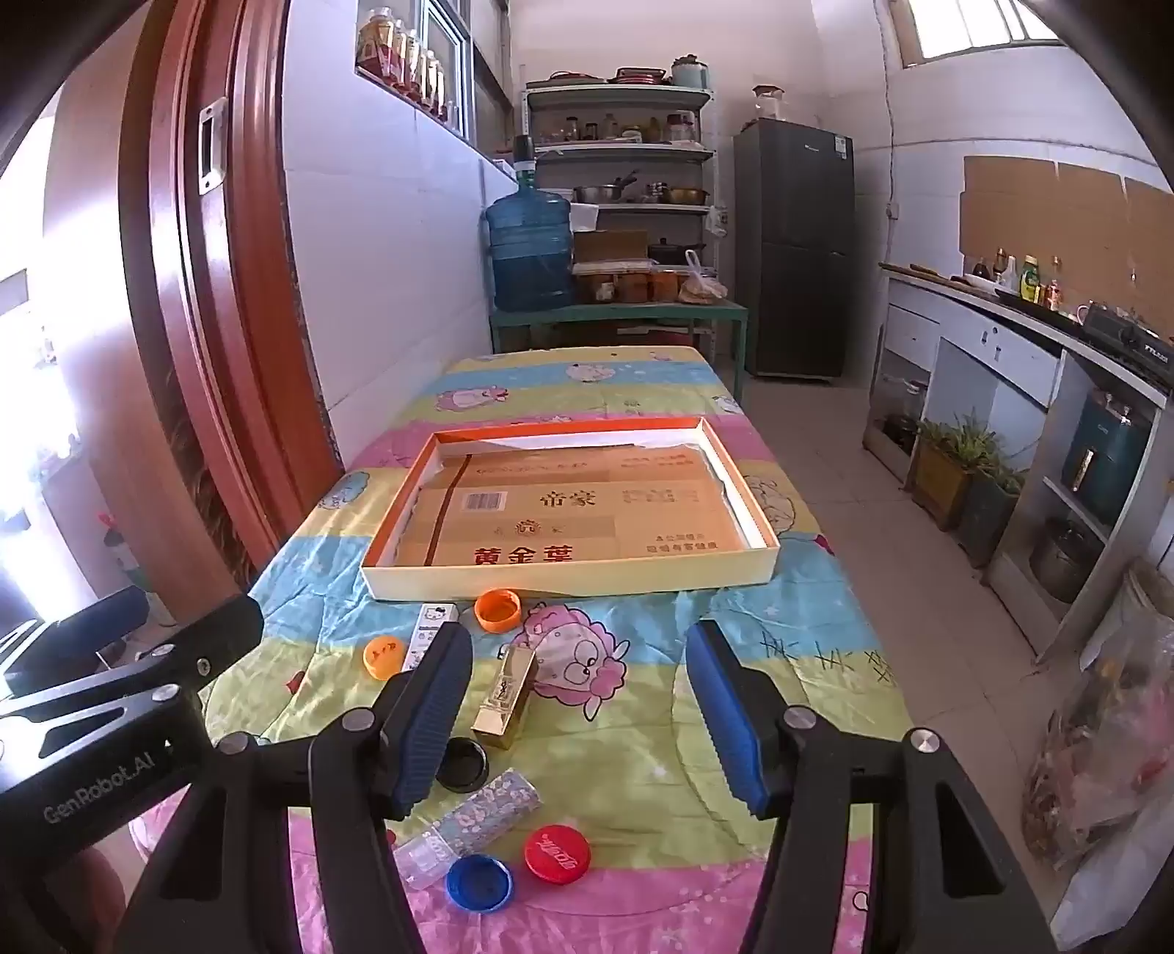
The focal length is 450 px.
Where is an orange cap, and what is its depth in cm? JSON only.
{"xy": [499, 607], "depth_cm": 29.9}
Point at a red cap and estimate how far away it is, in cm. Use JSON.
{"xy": [556, 853], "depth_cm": 15.7}
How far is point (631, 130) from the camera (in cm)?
180.5
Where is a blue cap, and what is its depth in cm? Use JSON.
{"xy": [478, 882], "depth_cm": 15.1}
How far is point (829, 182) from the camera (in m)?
1.57
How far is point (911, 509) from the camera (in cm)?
122.1
